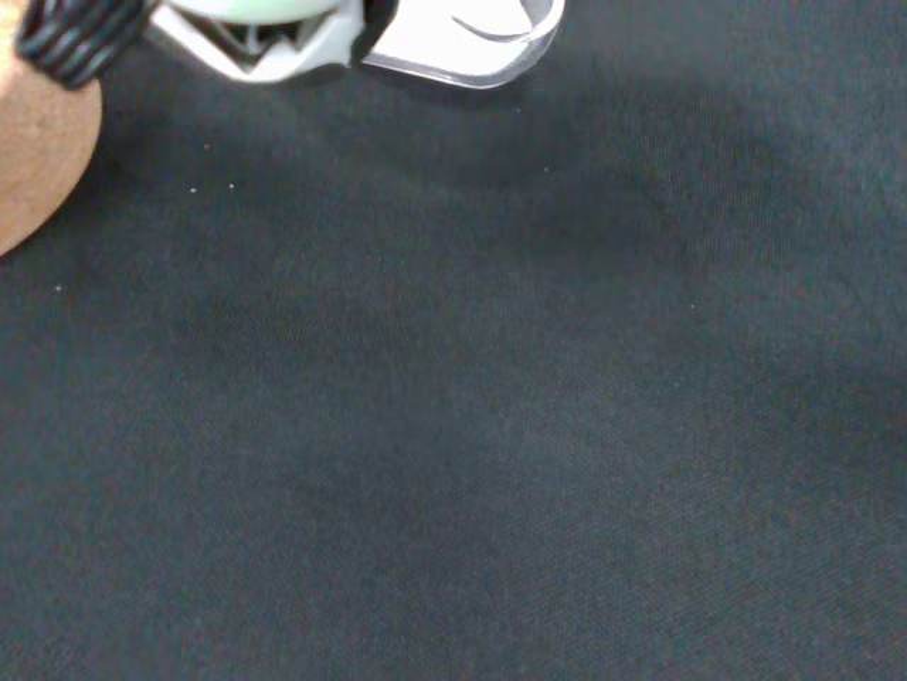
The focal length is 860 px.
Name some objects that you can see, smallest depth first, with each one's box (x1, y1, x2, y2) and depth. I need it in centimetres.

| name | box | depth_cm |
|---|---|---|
| round cork coaster | [0, 0, 102, 255] | 15.4 |
| clear plastic container | [364, 0, 565, 89] | 17.9 |

